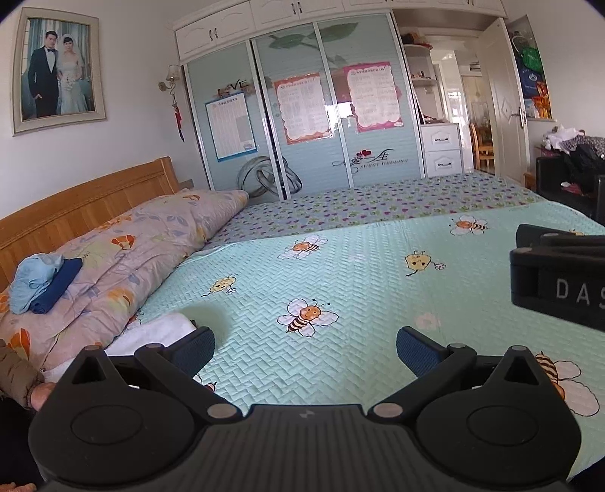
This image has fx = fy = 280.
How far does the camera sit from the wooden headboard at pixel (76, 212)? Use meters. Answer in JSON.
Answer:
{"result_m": 1.134}
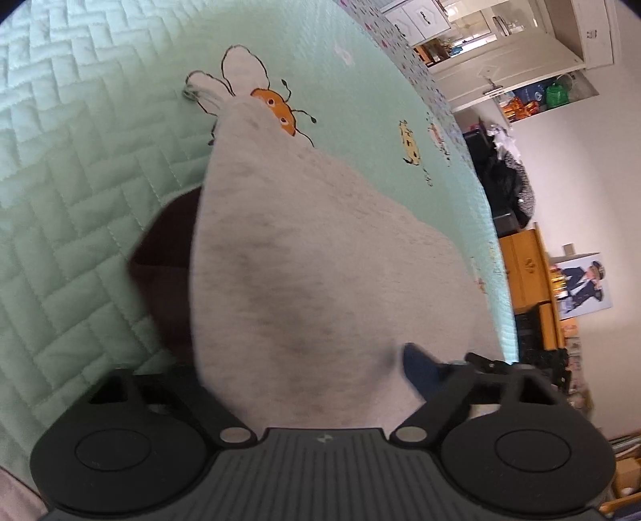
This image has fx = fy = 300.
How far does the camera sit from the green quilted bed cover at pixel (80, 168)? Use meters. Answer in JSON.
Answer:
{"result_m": 0.091}
